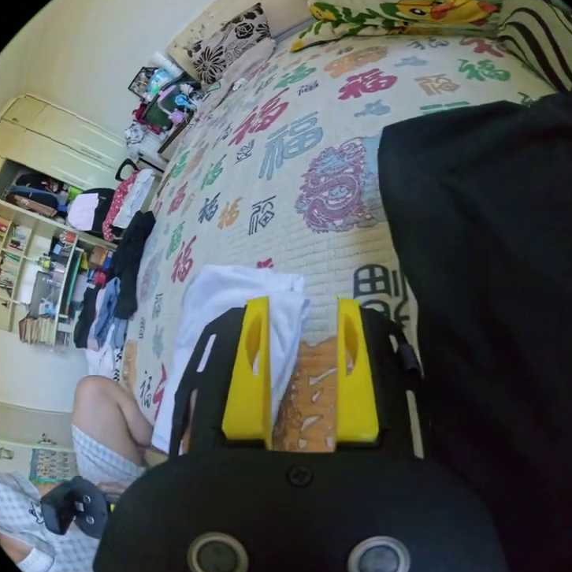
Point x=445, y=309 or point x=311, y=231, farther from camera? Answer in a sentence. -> Out of point x=445, y=309 and point x=311, y=231, the one further from the camera is point x=311, y=231.
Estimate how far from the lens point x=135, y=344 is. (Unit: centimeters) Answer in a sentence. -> The camera is separated from point x=135, y=344 by 54.9 centimeters.
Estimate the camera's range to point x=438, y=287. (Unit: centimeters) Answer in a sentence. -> The camera is separated from point x=438, y=287 by 9.9 centimeters.
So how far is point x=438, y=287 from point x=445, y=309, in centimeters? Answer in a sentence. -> Point x=438, y=287 and point x=445, y=309 are 1.2 centimeters apart.
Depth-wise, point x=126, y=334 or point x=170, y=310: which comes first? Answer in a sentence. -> Between point x=126, y=334 and point x=170, y=310, the one that comes first in depth is point x=170, y=310.
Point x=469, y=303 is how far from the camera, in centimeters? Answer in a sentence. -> Seen from the camera, point x=469, y=303 lies at a depth of 8.3 centimeters.
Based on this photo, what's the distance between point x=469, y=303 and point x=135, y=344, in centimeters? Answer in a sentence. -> A straight line from point x=469, y=303 to point x=135, y=344 would be 71.9 centimeters long.
